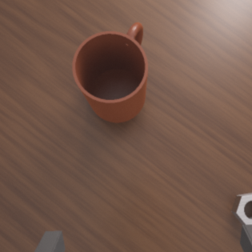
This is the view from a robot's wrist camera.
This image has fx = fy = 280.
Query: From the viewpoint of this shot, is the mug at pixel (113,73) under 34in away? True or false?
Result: True
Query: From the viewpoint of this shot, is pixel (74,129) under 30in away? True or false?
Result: True
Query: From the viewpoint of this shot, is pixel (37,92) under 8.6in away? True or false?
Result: False
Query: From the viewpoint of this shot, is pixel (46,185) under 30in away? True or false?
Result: True
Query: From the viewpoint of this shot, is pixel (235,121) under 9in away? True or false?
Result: False
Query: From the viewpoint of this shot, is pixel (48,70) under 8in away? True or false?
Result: False
